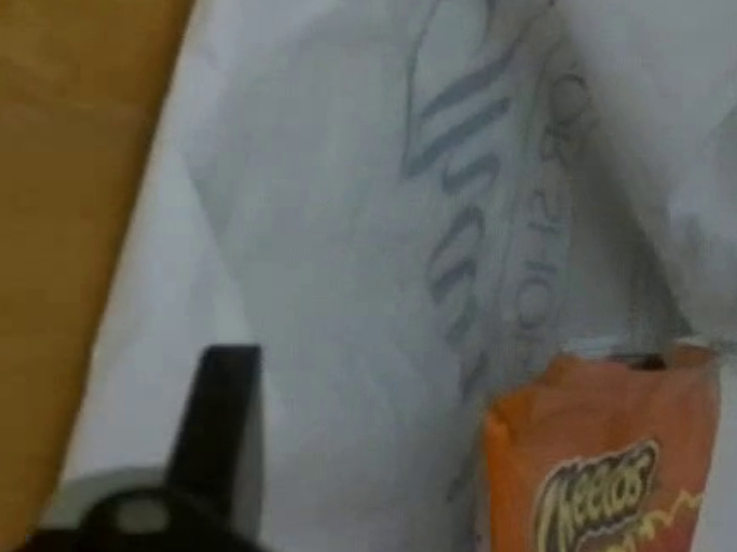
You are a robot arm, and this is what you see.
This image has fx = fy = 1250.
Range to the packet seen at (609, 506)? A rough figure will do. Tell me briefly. Roughly 26 cm from the viewpoint.
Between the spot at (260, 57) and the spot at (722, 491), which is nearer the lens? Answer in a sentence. Pretty sure it's the spot at (260, 57).
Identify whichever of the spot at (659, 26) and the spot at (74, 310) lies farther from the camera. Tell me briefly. the spot at (659, 26)
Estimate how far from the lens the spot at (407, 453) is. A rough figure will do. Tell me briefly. Roughly 25 cm from the viewpoint.
